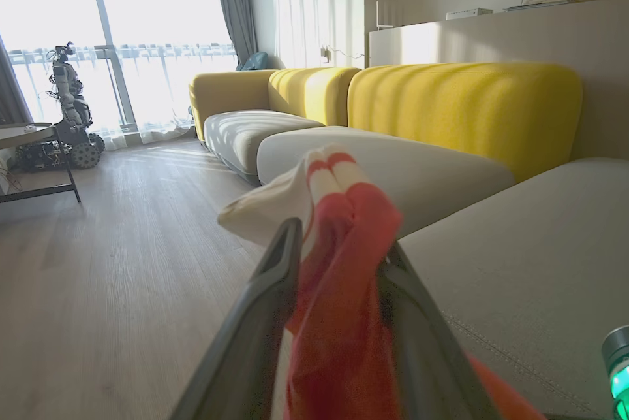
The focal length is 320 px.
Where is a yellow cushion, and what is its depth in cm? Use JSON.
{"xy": [494, 111], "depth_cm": 118.7}
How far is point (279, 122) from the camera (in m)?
2.011
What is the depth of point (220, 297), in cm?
106.4
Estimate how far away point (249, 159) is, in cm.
187.3
